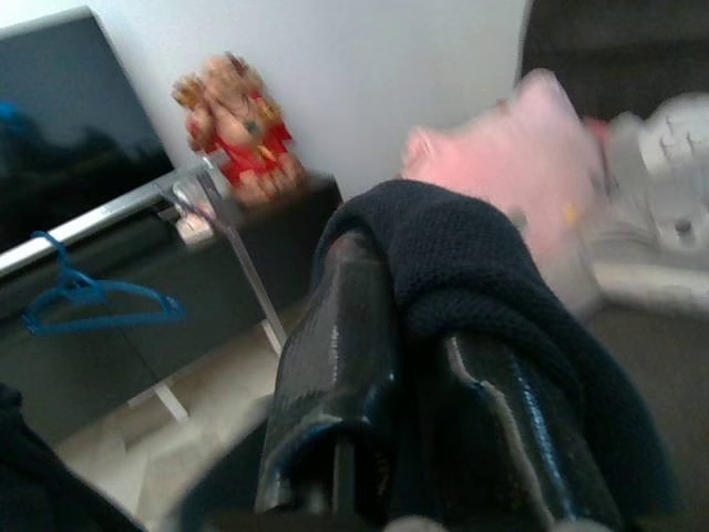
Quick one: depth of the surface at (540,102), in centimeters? 83.1
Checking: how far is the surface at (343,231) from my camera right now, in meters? 0.107
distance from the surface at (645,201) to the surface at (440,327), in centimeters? 71.5
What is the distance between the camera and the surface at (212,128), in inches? 54.3
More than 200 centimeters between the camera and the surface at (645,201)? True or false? false
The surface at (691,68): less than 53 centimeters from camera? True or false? false
